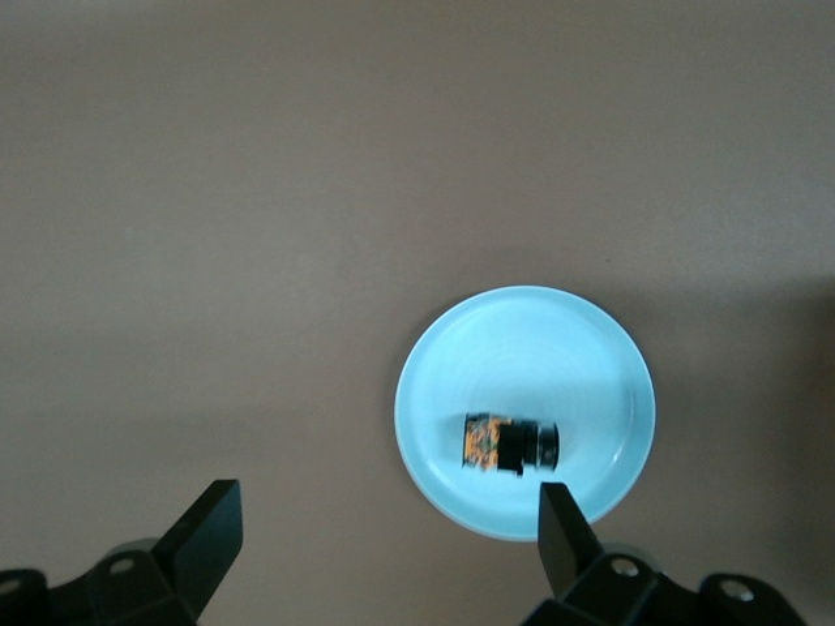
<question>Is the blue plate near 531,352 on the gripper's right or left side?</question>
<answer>Right.</answer>
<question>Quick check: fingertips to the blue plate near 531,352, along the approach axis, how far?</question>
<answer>Approx. 21.4 centimeters.</answer>
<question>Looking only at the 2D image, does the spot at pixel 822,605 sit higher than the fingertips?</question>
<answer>No.</answer>
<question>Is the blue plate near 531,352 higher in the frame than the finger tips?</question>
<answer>Yes.</answer>
